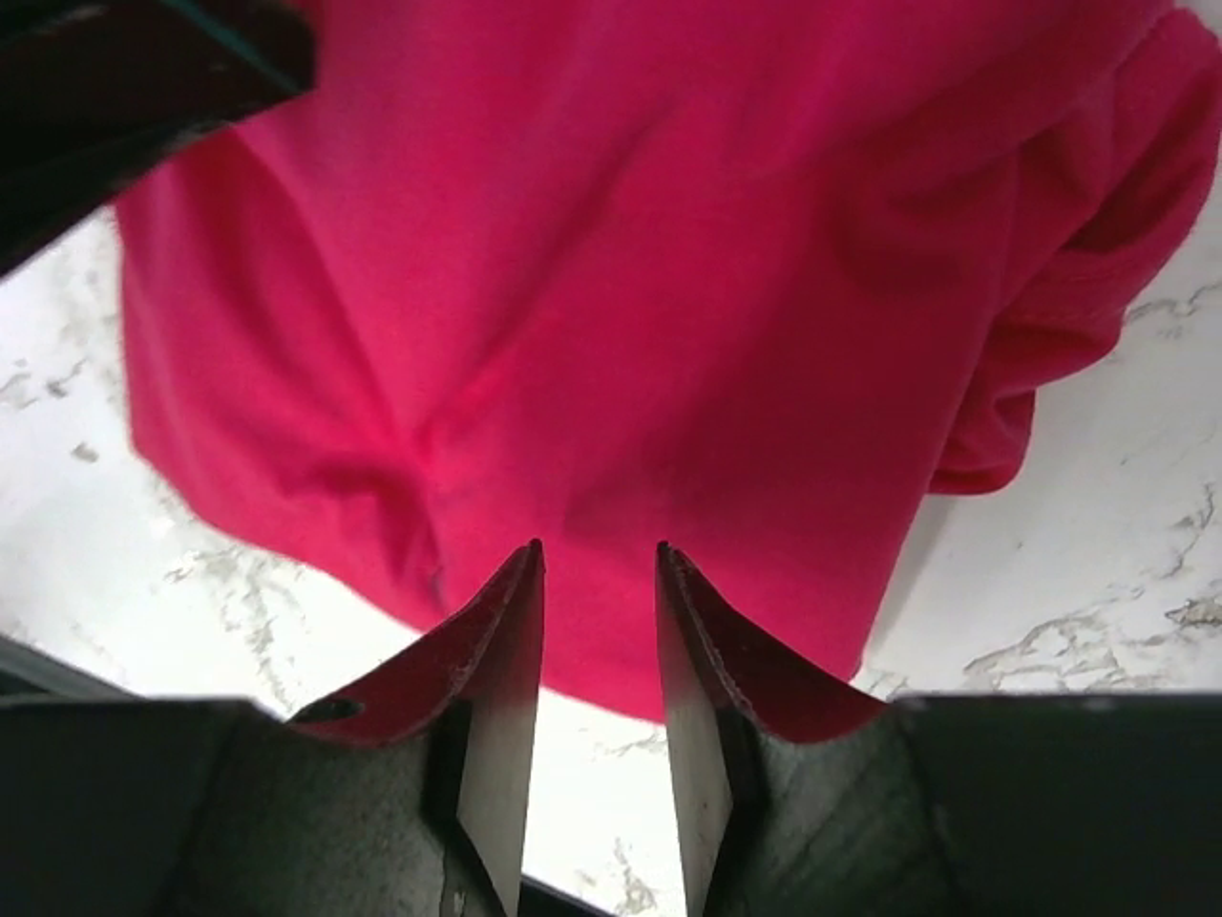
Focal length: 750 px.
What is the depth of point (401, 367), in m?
0.15
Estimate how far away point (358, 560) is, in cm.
18.9
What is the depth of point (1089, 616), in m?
0.18
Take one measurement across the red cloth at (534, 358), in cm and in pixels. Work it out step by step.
Actual size ≈ 21.3 cm
Edges: (128, 358), (1096, 358)
Size in the image = 1096 − 128 = 968 px
